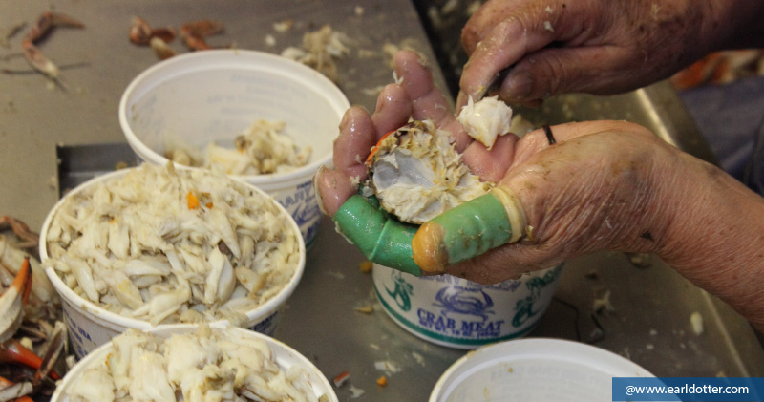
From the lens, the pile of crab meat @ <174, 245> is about 0.461 m away.
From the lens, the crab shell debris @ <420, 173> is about 0.465 m away.
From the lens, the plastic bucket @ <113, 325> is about 0.431 m away.
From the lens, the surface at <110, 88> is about 0.637 m away.
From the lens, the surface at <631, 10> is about 0.526 m away.
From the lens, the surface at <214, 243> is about 0.463 m away.
